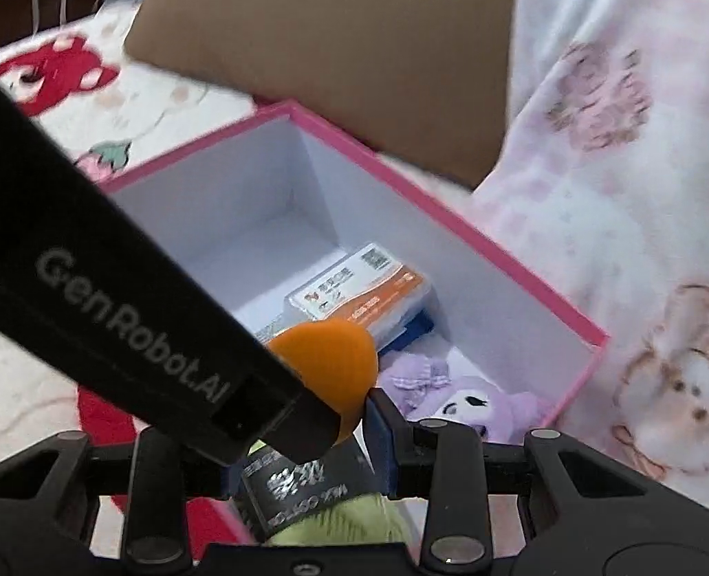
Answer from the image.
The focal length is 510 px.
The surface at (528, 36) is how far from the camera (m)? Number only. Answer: 0.33
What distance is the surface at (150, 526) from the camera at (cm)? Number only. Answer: 6
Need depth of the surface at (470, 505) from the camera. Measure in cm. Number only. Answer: 7
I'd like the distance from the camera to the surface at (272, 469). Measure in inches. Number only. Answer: 9
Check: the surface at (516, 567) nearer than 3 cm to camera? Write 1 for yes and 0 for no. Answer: 0
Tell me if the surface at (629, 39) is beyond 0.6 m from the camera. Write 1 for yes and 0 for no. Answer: 0
